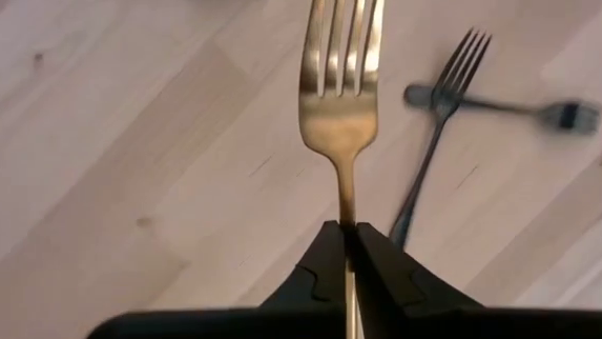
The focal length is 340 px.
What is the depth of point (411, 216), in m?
0.273
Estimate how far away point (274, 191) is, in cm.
25.2
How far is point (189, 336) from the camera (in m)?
0.035
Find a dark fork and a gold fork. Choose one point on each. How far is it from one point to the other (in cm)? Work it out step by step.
Dark fork: at (463, 62), depth ≈ 25.6 cm
Gold fork: at (337, 103), depth ≈ 10.1 cm
Difference across the image ≈ 12.9 cm
Depth difference = 25.6 - 10.1 = 15.5 cm
Total distance = √(difference across the image² + depth difference²) = √(12.9² + 15.5²) = 20.2 cm
